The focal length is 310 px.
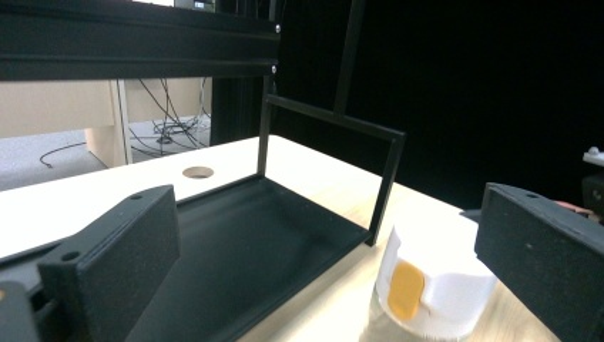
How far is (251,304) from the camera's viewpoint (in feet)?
0.870

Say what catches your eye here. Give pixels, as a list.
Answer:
- shaker [435,281]

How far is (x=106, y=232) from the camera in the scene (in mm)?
63

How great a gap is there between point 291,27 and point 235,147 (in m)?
0.909

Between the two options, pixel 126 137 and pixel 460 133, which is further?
pixel 126 137

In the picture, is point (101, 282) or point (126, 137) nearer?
point (101, 282)

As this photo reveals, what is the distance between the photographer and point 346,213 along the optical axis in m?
0.444

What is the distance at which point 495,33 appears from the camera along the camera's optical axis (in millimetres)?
875

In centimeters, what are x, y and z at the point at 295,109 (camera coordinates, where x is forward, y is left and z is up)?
(39.7, 0.8, 8.0)

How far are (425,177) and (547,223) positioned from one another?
1.061 m

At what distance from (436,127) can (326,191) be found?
0.678 m

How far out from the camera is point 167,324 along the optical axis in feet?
0.786

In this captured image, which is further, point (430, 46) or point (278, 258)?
point (430, 46)

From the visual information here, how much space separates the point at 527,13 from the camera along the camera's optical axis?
2.689 ft

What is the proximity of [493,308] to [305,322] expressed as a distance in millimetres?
195

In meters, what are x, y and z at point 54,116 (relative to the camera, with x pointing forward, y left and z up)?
(1.290, 1.039, 0.233)

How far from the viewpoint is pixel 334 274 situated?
327 mm

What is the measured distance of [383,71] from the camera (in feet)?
3.660
